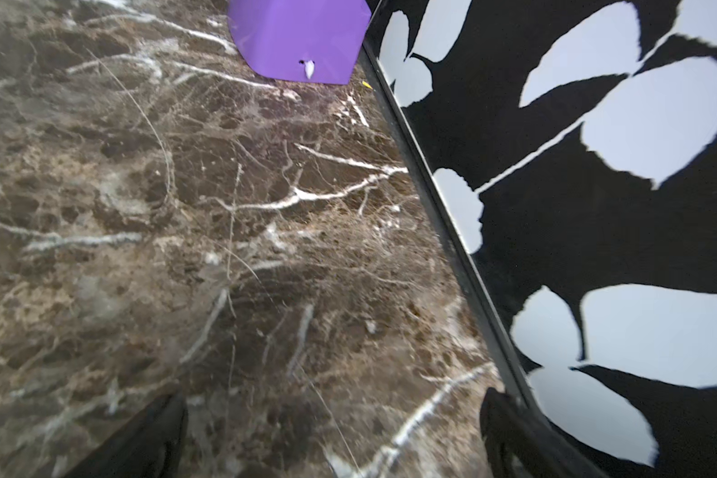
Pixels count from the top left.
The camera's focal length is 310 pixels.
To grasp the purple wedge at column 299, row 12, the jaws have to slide left.
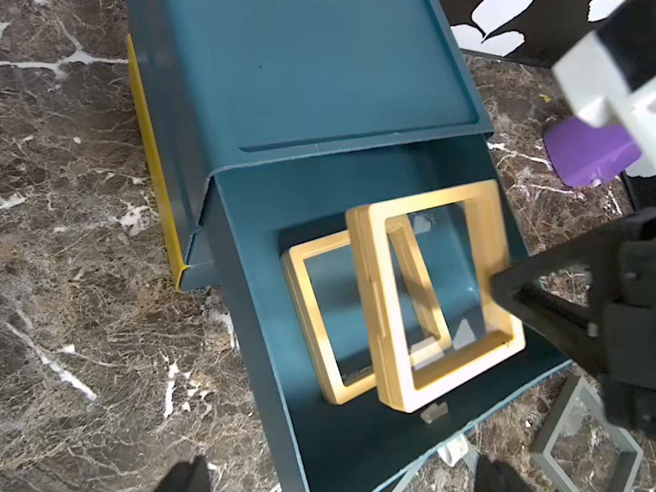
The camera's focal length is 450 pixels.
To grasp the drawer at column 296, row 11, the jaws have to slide left.
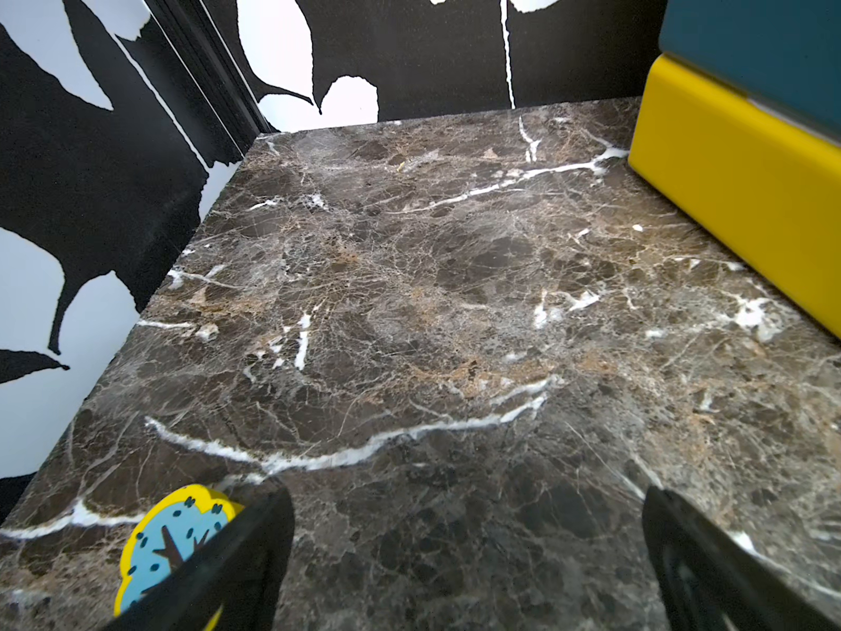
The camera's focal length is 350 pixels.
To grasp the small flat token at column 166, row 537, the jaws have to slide left.
